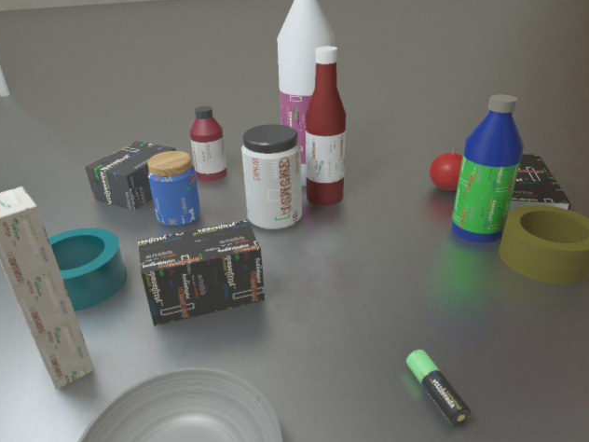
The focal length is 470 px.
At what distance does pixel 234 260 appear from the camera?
0.51 meters

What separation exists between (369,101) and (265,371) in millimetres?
889

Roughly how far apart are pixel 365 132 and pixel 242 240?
0.56 m

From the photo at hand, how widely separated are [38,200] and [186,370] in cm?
52.2

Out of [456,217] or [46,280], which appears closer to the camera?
[46,280]

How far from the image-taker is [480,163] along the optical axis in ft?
1.95

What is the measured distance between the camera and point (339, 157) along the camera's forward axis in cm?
71.0

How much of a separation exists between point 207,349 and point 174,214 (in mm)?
256

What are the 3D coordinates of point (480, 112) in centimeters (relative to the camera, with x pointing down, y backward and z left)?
(-24.9, -109.8, -42.6)

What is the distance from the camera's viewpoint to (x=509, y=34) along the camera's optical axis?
1871 mm

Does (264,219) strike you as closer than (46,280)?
No

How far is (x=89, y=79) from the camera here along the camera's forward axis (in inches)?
58.43

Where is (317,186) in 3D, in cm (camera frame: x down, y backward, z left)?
(-5.4, -72.9, -3.5)

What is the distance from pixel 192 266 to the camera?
0.50 m

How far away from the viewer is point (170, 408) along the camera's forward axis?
0.41 metres

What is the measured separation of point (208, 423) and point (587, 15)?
8.216ft

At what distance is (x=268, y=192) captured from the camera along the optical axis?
64.9 centimetres

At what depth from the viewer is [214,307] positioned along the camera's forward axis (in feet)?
1.75

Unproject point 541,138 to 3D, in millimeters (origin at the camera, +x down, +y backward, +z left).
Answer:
(-164, -953, -489)

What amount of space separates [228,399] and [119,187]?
1.447 ft
